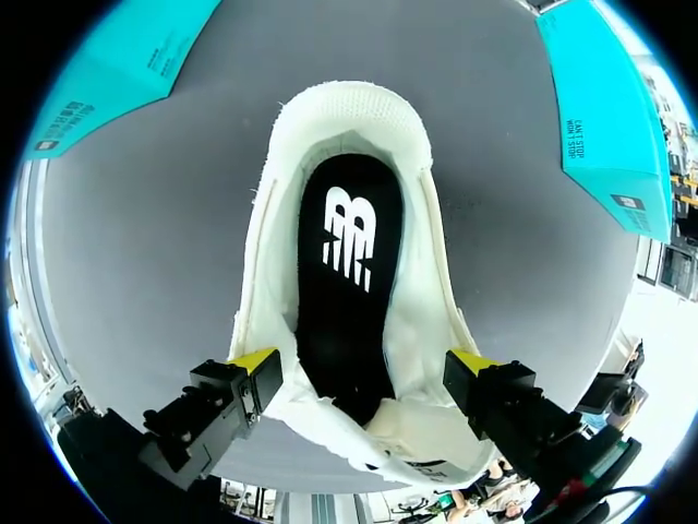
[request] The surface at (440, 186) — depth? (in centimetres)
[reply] About 16.6 centimetres.
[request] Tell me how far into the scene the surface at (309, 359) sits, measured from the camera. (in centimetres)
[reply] About 14.3 centimetres.
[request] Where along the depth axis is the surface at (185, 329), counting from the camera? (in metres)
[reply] The depth is 0.167 metres.
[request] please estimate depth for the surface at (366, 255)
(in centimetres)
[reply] About 12.9 centimetres.
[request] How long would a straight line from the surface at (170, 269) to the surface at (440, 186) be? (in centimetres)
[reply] I get 24.2 centimetres.
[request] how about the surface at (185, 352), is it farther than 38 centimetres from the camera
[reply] no
